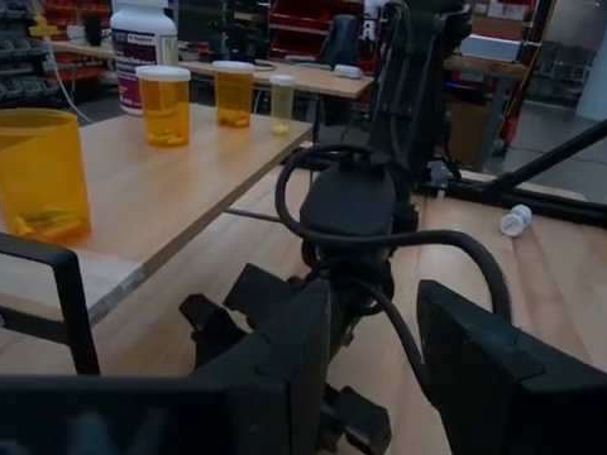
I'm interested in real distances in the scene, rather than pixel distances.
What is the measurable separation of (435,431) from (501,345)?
288 millimetres

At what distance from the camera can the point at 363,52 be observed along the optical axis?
9.640 feet

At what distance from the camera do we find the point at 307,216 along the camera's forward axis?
0.910 feet

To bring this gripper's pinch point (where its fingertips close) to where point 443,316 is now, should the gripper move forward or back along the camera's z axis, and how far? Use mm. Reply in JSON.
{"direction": "back", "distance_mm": 23}

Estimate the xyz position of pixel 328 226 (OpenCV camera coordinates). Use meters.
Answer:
(0.017, 0.000, 0.269)

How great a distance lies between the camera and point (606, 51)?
4.26 metres

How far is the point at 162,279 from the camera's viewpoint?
0.46 meters

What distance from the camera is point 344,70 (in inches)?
103.03

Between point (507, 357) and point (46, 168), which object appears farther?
point (46, 168)

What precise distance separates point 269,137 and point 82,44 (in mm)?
2845

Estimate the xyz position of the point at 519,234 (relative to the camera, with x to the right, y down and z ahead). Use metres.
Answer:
(0.347, 0.011, 0.627)

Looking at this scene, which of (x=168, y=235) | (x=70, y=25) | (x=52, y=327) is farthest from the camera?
(x=70, y=25)

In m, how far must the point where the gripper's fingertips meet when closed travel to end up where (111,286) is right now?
0.15

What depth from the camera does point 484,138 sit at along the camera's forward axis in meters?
2.50

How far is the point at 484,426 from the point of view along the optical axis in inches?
2.63

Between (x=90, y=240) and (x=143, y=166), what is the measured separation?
124mm

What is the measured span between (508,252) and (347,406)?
0.43 m

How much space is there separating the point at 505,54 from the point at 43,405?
2738 mm

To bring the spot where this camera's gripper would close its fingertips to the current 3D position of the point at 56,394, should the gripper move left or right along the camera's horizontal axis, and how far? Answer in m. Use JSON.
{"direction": "left", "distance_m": 0.041}

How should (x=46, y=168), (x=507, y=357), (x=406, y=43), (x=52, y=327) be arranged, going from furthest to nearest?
(x=406, y=43) > (x=46, y=168) > (x=52, y=327) > (x=507, y=357)

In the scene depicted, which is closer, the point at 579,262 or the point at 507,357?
the point at 507,357

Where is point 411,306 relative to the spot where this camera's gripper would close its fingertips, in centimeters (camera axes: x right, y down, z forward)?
(10.0, 6.8, 33.8)

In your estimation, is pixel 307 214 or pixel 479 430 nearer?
pixel 479 430

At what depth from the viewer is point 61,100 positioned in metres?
3.96

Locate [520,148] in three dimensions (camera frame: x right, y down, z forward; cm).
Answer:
(198.9, -72.7, 357.7)

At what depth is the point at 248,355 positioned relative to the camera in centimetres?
6.6

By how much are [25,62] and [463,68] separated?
383.1 centimetres
